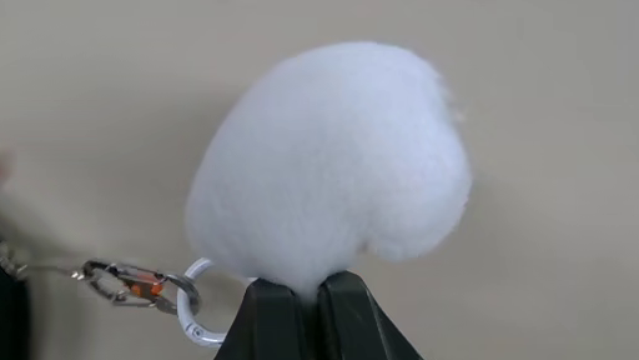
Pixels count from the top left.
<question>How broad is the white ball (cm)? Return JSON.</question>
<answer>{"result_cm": 5.6}</answer>
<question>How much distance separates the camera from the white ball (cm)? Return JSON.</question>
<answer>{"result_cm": 8.7}</answer>
